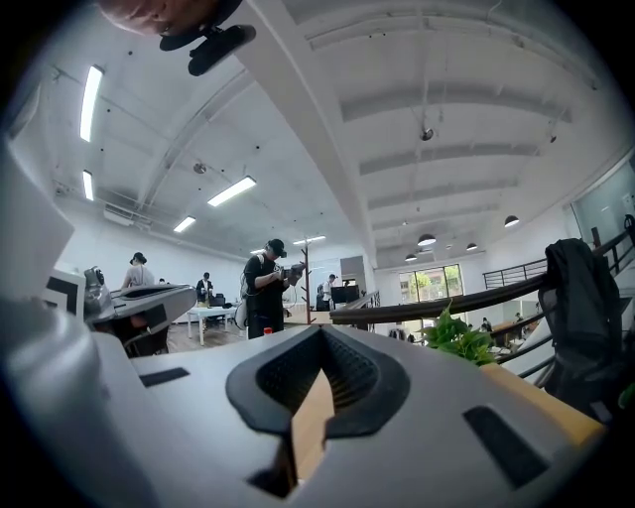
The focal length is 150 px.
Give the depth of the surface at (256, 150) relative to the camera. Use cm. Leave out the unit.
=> 249
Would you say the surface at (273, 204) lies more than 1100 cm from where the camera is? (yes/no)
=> no
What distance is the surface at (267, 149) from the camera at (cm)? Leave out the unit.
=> 251
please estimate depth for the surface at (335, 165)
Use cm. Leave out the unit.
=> 121
